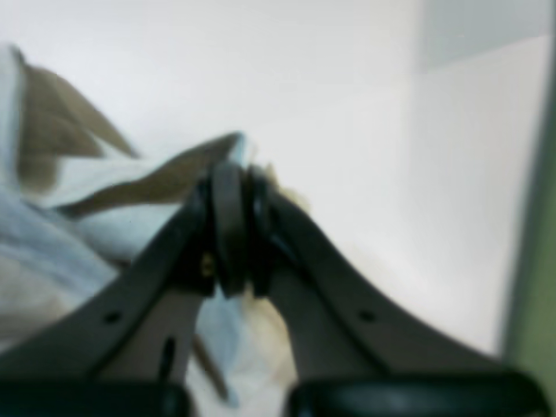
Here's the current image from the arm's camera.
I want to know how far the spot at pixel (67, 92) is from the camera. The depth is 21.5 cm.
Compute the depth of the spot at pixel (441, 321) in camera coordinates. 26.4 cm or so.
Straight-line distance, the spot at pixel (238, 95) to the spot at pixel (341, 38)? They're about 9.0 cm apart.
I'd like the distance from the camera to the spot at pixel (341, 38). Estimated at 24.7 cm.
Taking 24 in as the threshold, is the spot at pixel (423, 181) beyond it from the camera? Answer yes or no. No.
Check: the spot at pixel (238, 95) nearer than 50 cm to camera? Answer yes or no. Yes.
